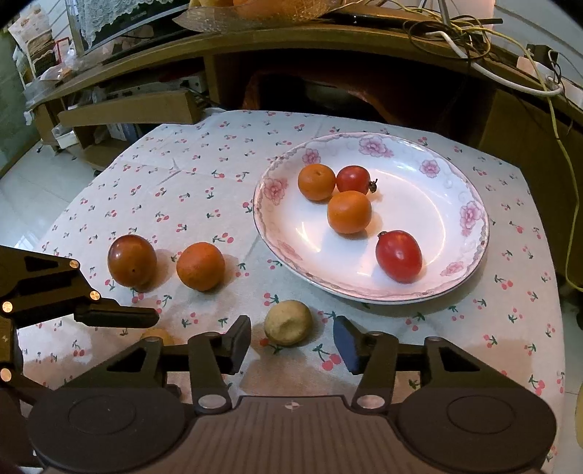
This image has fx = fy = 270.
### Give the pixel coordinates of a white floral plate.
<437, 175>

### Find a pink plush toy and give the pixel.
Not in this picture

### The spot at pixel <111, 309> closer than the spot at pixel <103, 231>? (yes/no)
Yes

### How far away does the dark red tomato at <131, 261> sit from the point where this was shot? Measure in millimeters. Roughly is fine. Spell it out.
One hundred seventy-eight millimetres

